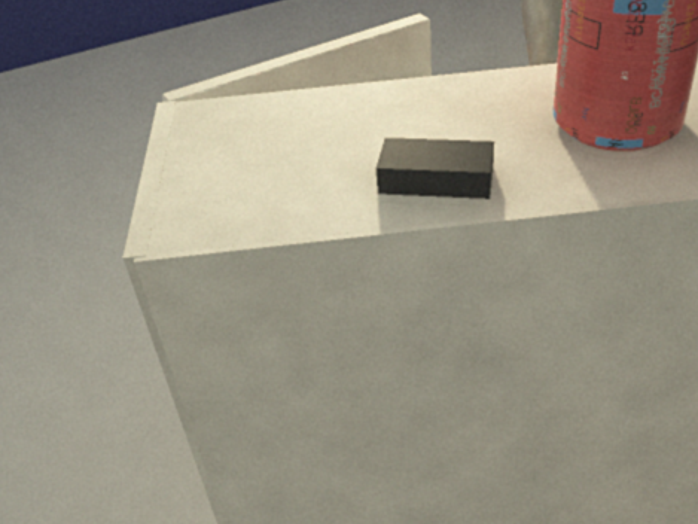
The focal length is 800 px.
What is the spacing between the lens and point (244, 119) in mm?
510

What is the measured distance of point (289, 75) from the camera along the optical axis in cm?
57.1

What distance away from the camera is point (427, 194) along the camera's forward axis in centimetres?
42.8

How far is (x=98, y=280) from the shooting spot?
8.166 feet

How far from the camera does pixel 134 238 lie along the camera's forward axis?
422mm
